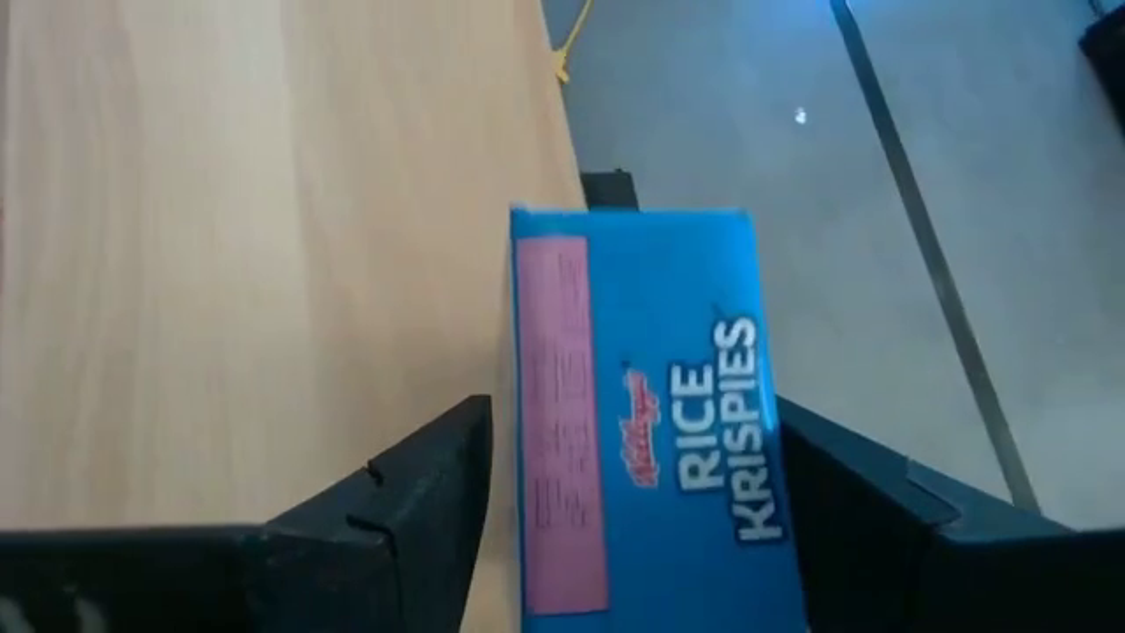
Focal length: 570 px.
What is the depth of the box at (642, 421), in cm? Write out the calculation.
Real size ≈ 4.0 cm
Edges: (518, 424), (776, 418)
Size in the image = √((776 − 518)² + (424 − 418)²) = 258 px
Distance = focal length × real size / size in the image = 570 × 4.0 / 258 = 8.8 cm
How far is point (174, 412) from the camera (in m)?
0.18
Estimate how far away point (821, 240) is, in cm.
150.1
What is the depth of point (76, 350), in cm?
17.7
